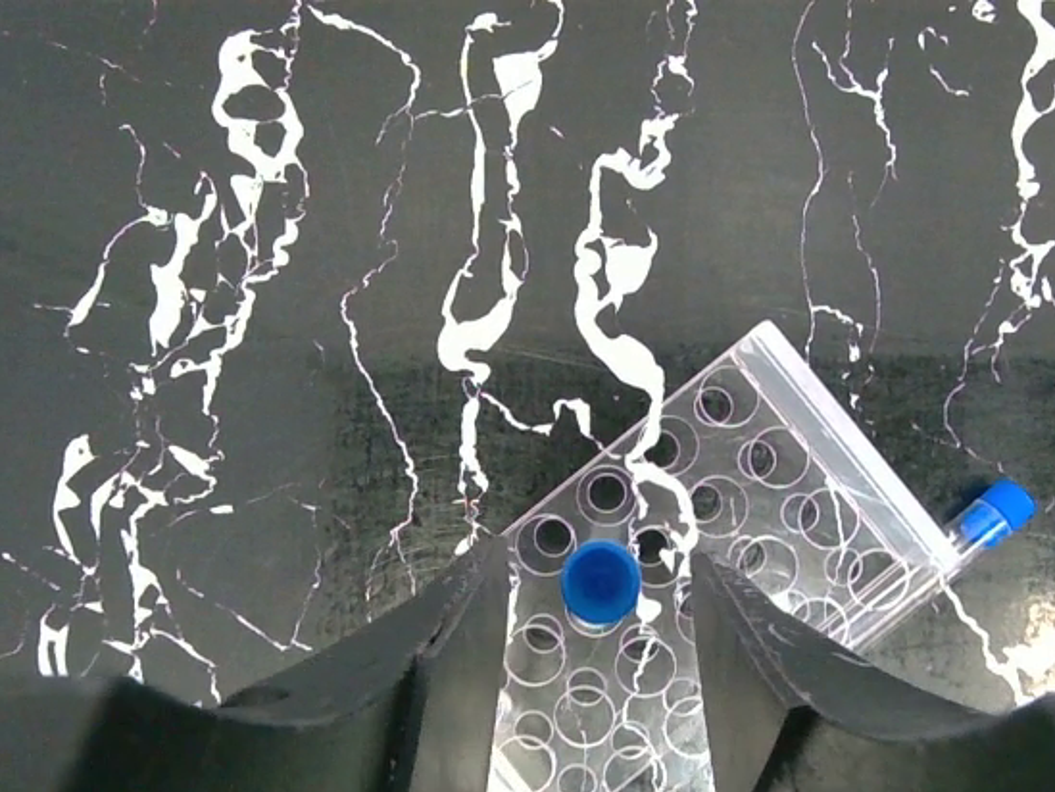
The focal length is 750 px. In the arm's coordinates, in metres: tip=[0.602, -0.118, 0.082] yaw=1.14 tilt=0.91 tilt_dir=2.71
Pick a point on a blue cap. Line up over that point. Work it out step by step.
Blue cap: at (1002, 510)
Where the gripper would land: (604, 565)
Gap right in the image ≈ 0.109 m
Gap up in the image ≈ 0.013 m
Image right, in the arm's axes = (cos(yaw), sin(yaw)) = (cos(1.14), sin(1.14)) = (0.418, 0.909)
Image up, in the arm's axes = (-sin(yaw), cos(yaw)) = (-0.909, 0.418)
Move = gap right * image right + gap up * image up = 0.109 * (0.418, 0.909) + 0.013 * (-0.909, 0.418) = (0.034, 0.105) m
Goal = tip + move = (0.602, -0.118) + (0.034, 0.105) = (0.636, -0.013) m
Length of the move = sqrt(0.034^2 + 0.105^2) = 0.110 m
Lined up to begin with (within 0.02 m)? 0.110 >= 0.02, so no
